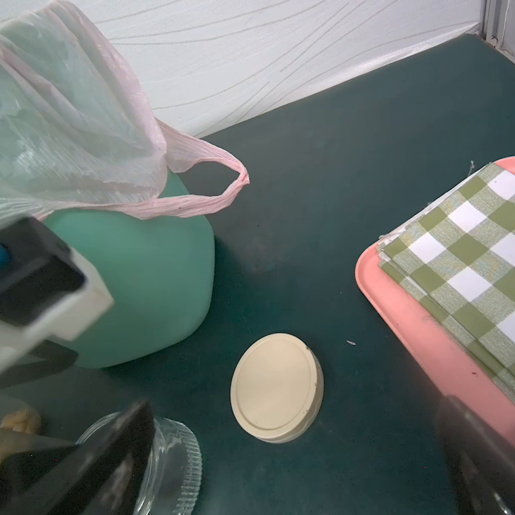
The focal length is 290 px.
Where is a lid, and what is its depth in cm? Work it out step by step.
Pixel: (278, 374)
Endpoints: (234, 372), (320, 404)
Apparent size = sqrt((320 - 234)^2 + (404 - 372)^2) = 92 px
Actual size: about 8.2 cm
Depth = focal length * actual size / apparent size = 290 * 8.2 / 92 = 25.8 cm
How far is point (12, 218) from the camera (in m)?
0.174
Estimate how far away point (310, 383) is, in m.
0.239
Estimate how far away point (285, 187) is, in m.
0.426
